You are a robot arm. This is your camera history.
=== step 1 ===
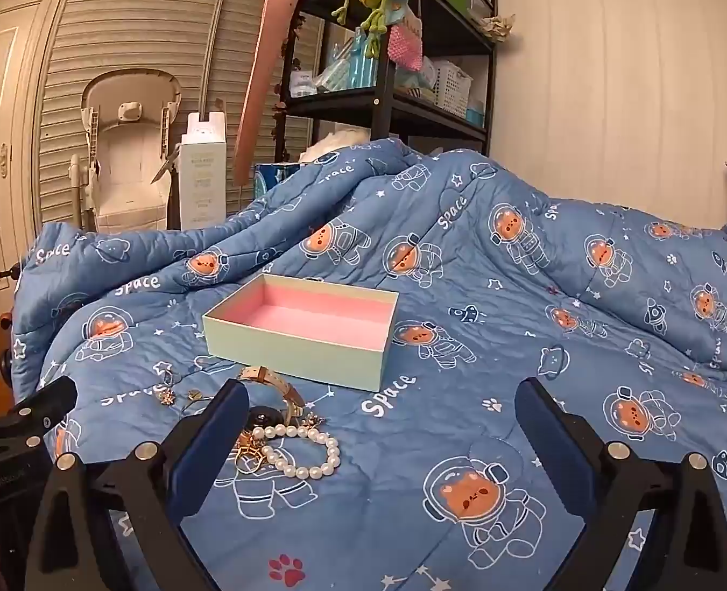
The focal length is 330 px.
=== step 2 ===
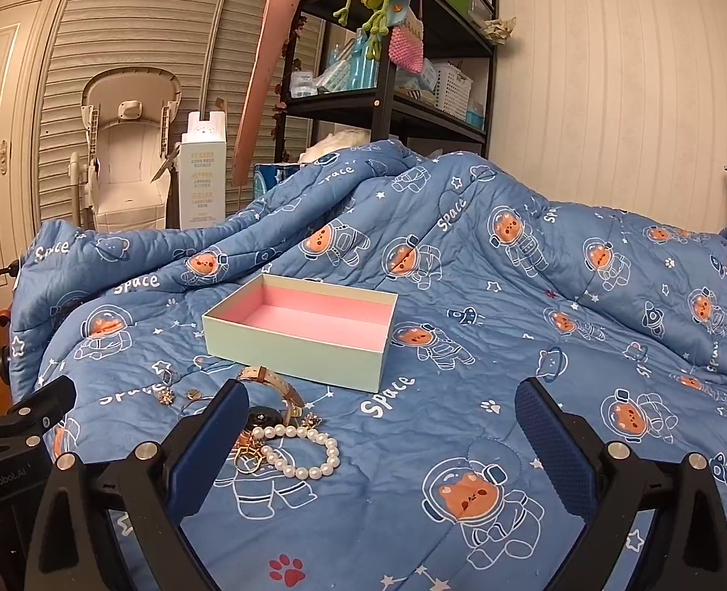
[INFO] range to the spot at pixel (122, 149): 1.071 m
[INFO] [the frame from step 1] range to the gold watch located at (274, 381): 0.249 m
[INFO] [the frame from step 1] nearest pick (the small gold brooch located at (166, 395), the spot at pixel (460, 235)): the small gold brooch located at (166, 395)
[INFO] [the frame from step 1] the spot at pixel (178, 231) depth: 0.488 m
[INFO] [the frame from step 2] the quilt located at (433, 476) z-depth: 0.228 m
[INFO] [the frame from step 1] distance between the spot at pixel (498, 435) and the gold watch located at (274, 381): 0.203 m
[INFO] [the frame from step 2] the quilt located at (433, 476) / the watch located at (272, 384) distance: 0.146 m
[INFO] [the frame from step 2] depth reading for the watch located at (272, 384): 0.247 m
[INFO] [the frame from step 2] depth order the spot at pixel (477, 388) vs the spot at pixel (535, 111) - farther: the spot at pixel (535, 111)
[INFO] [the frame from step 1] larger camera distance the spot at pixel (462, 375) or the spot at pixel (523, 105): the spot at pixel (523, 105)
